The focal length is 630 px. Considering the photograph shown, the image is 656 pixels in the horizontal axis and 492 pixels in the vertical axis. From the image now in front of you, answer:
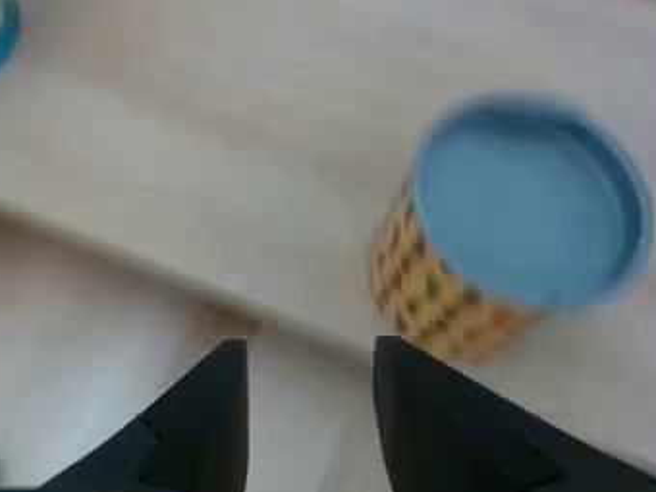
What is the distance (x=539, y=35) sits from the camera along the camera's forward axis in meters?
0.274

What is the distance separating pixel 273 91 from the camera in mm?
242

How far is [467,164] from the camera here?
0.179 m

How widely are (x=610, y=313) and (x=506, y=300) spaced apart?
0.285 feet

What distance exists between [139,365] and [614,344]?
0.171 metres

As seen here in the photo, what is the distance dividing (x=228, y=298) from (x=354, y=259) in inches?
1.79

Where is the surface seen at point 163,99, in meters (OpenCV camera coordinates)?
(-0.063, -0.056, 0.234)

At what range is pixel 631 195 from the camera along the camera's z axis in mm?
180

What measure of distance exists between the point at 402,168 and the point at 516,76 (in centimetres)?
6.8

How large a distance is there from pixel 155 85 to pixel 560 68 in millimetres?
164

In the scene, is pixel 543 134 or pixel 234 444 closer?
pixel 234 444

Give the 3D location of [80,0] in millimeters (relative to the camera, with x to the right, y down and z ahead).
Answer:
(-102, -100, 246)

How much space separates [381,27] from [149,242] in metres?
0.132

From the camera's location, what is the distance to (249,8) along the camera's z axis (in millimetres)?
257

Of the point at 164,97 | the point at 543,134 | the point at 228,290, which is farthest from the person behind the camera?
the point at 164,97

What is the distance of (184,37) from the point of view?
247 millimetres

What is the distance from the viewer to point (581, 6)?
284 millimetres

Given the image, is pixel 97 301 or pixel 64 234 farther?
pixel 97 301

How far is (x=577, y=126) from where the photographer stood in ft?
0.608

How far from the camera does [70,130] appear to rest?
0.223 m

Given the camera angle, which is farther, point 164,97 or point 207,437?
point 164,97

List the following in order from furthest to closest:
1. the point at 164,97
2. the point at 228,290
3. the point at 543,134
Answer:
the point at 164,97
the point at 228,290
the point at 543,134

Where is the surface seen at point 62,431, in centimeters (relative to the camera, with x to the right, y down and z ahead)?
(-10.0, 7.0, 22.3)
